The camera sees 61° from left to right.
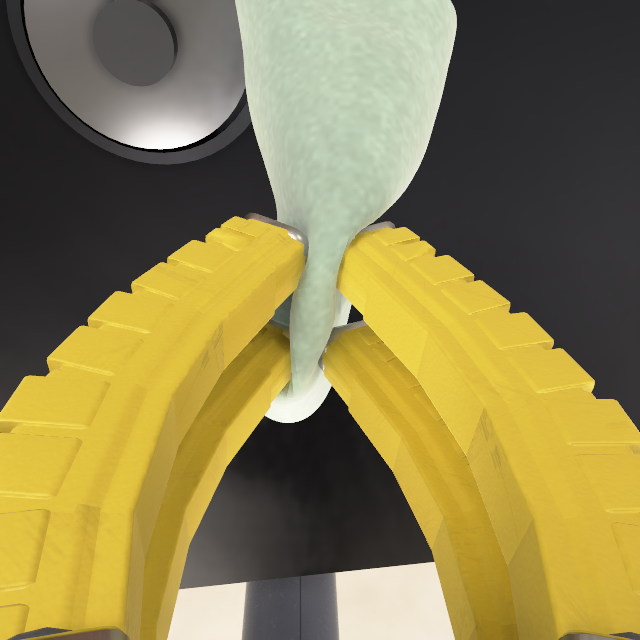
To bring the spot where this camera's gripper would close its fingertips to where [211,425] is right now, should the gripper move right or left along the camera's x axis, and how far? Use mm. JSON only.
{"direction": "left", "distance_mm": 22}

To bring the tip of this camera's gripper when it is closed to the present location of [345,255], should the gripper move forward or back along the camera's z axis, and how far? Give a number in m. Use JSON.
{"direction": "back", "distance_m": 0.020}

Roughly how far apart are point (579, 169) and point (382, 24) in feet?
1.096

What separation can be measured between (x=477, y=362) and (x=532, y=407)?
1.3cm

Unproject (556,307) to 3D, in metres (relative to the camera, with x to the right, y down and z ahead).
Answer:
(0.218, -0.012, 0.501)

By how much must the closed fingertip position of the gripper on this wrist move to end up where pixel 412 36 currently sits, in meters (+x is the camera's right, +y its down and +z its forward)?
(0.027, -0.072, 0.003)

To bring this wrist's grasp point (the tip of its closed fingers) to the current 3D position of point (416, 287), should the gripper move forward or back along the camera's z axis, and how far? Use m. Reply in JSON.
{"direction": "back", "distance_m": 0.033}

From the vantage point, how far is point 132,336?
0.093 metres

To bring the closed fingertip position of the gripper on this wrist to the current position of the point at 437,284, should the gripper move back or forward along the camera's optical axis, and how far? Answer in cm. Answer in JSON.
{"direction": "back", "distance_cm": 3.2}

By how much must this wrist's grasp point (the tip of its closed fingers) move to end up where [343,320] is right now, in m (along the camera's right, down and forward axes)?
(0.010, 0.006, 0.046)

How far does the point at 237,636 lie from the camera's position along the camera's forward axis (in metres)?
1.923

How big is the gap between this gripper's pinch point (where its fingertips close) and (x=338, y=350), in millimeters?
15

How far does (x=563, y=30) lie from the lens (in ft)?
1.204

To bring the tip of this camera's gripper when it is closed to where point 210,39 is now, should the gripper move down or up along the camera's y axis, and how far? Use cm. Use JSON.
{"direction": "up", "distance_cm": 17.1}

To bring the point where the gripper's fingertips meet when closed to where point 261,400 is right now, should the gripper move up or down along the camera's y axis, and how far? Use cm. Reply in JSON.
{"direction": "down", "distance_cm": 2.5}

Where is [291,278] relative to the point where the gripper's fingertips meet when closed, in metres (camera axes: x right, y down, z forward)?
(-0.005, -0.004, -0.019)

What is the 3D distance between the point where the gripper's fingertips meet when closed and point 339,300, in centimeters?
1.7

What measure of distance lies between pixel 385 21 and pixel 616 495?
0.434 ft

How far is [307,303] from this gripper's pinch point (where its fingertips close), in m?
0.015

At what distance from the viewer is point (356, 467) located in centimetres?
62.4
